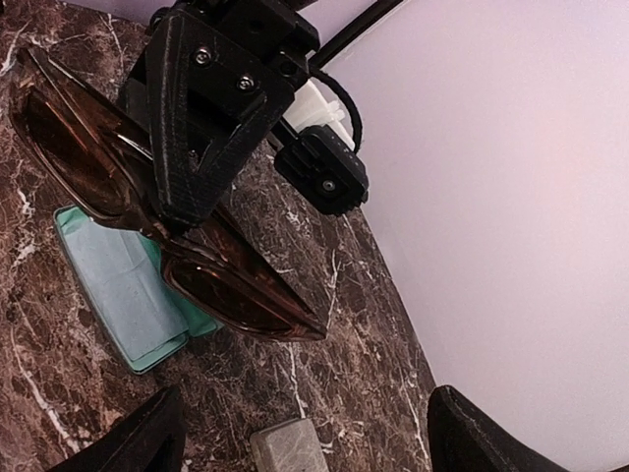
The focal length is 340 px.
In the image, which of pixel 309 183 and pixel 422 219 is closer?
pixel 309 183

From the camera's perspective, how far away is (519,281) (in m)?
0.55

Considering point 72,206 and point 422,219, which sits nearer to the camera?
point 72,206

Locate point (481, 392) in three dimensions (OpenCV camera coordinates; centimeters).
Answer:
(36.7, 32.6, 58.7)

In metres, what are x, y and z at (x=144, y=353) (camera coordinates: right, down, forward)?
(-0.140, 0.102, 0.260)

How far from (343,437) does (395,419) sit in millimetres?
135

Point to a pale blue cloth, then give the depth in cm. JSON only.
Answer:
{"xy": [123, 290], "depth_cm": 27.2}

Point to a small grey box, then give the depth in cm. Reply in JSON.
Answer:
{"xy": [285, 444], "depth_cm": 28.0}

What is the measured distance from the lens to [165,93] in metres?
0.10

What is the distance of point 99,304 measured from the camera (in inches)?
9.84

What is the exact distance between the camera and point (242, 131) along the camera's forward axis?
121 mm

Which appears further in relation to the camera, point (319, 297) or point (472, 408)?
point (319, 297)

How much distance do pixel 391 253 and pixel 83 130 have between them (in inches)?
26.92

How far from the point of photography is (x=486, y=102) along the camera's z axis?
57.4 centimetres

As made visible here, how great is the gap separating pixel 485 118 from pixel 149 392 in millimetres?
699

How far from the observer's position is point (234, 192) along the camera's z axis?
452 mm

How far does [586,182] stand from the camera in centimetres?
46.3

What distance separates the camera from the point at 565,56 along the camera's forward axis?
458 mm

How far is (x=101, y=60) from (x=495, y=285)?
0.77 metres
